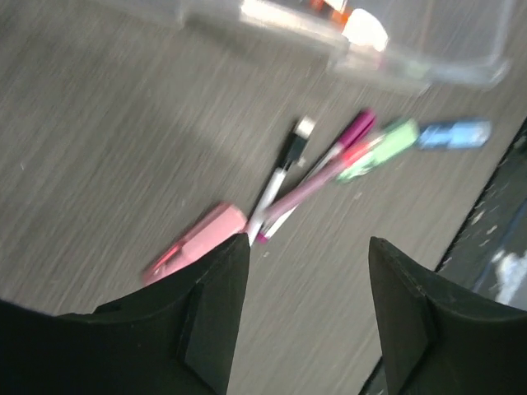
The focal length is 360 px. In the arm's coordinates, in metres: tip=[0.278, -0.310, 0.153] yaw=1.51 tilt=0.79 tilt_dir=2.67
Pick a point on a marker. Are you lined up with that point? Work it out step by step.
Marker: at (305, 127)
Spot straight below the gripper: (241, 195)
Gap right in the image: about 0.047 m
Gap up in the image: about 0.052 m
Image right, in the arm's axes = (cos(yaw), sin(yaw)) = (cos(1.51), sin(1.51)) = (0.061, 0.998)
Image up, in the arm's axes = (-sin(yaw), cos(yaw)) = (-0.998, 0.061)
Move = gap right * image right + gap up * image up = 0.047 * (0.061, 0.998) + 0.052 * (-0.998, 0.061) = (-0.049, 0.050) m
Target = tip + move = (0.278, -0.310) + (-0.049, 0.050) = (0.229, -0.260) m
Length of the move = sqrt((-0.049)^2 + 0.050^2) = 0.070 m
Lined up (within 0.02 m)? 0.070 >= 0.02, so no
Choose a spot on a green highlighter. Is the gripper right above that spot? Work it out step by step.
Green highlighter: at (402, 132)
Spot straight below the gripper: (241, 195)
Gap right in the image: about 0.137 m
Gap up in the image: about 0.049 m
Image right, in the arm's axes = (cos(yaw), sin(yaw)) = (cos(1.51), sin(1.51)) = (0.061, 0.998)
Image up, in the arm's axes = (-sin(yaw), cos(yaw)) = (-0.998, 0.061)
Move = gap right * image right + gap up * image up = 0.137 * (0.061, 0.998) + 0.049 * (-0.998, 0.061) = (-0.041, 0.140) m
Target = tip + move = (0.278, -0.310) + (-0.041, 0.140) = (0.237, -0.170) m
Length of the move = sqrt((-0.041)^2 + 0.140^2) = 0.146 m
Lined up (within 0.02 m)? 0.146 >= 0.02, so no
